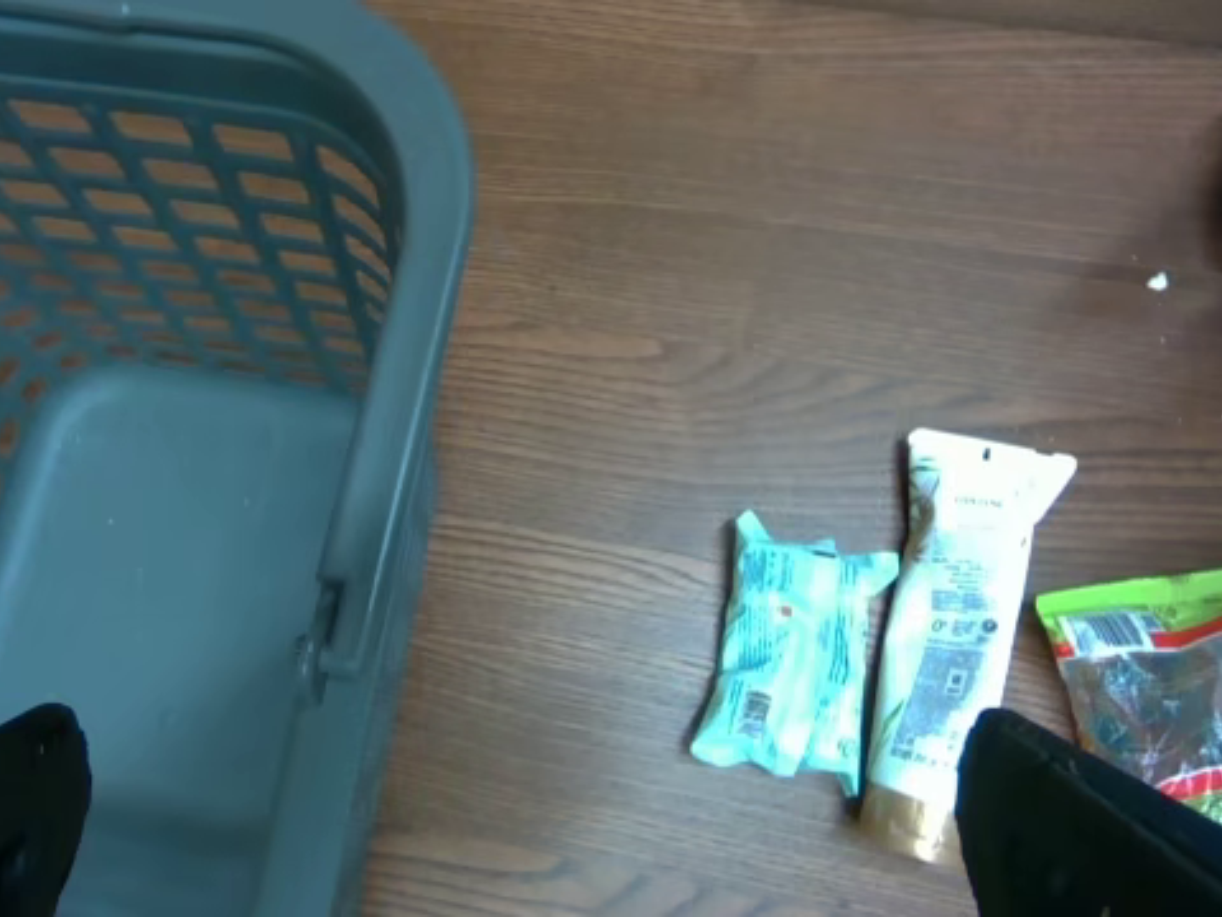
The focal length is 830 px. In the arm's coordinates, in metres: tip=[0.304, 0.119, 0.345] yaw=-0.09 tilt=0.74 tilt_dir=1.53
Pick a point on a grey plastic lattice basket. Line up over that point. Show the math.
Grey plastic lattice basket: at (388, 383)
Going straight down, the gripper lands at: (538, 714)
Error right in the picture ≈ -0.032 m
Error up in the picture ≈ 0.074 m
Picture right, in the arm's axes = (cos(yaw), sin(yaw)) = (cos(-0.09), sin(-0.09)) = (0.996, -0.090)
Picture up, in the arm's axes = (-sin(yaw), cos(yaw)) = (0.090, 0.996)
Move = error right × picture right + error up × picture up = -0.032 × (0.996, -0.090) + 0.074 × (0.090, 0.996) = (-0.025, 0.077) m
Goal = tip + move = (0.304, 0.119) + (-0.025, 0.077) = (0.279, 0.196) m
Length of the move = √((-0.025)² + 0.077²) = 0.081 m
Lined up before the move (within 0.02 m)? 0.081 ≥ 0.02, so no
